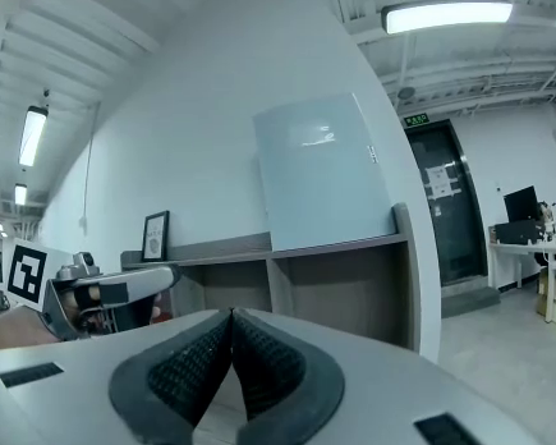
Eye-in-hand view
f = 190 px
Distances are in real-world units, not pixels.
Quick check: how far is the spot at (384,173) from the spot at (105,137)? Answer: It's about 1.746 meters.
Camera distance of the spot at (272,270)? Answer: 0.378 meters from the camera.
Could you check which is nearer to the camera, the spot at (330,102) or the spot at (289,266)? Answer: The spot at (330,102) is nearer the lens.
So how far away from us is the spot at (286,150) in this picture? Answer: Its depth is about 0.404 meters.
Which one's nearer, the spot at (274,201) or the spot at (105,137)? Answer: Closer: the spot at (274,201)
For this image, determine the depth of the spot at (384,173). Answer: That's 0.437 meters.
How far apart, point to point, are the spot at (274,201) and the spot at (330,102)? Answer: It comes to 0.258 meters.
